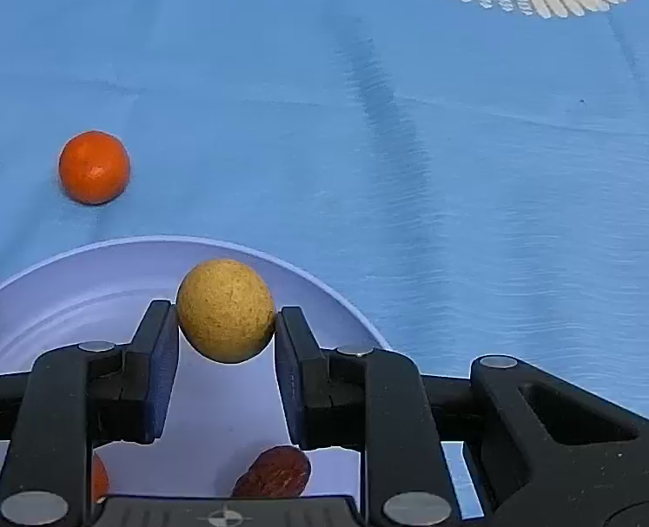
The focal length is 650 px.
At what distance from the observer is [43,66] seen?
0.361m

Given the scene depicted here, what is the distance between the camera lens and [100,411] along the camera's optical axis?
95mm

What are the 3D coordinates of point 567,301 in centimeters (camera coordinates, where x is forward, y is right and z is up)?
(28.9, 11.4, -2.0)

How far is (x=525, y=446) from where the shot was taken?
7.6 centimetres

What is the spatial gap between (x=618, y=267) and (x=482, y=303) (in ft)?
0.257

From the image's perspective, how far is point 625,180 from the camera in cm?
33.5

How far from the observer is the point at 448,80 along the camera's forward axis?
0.370 metres

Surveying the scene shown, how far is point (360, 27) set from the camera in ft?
1.297

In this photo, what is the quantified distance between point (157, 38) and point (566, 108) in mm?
258

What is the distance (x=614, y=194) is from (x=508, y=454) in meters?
0.289

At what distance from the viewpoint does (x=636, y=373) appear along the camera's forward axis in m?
0.269

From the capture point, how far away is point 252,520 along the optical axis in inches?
2.38

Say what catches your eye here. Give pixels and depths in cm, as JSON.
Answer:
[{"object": "date", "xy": [274, 472], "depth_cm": 21.8}, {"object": "plate", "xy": [25, 325], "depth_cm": 25.2}, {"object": "yellow round fruit", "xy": [227, 309], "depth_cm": 13.9}]

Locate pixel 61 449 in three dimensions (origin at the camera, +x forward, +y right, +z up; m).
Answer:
(0.070, -0.030, -0.023)

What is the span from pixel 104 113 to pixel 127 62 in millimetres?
46

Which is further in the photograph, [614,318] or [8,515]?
[614,318]

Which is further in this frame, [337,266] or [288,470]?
[337,266]

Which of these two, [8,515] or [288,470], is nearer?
[8,515]
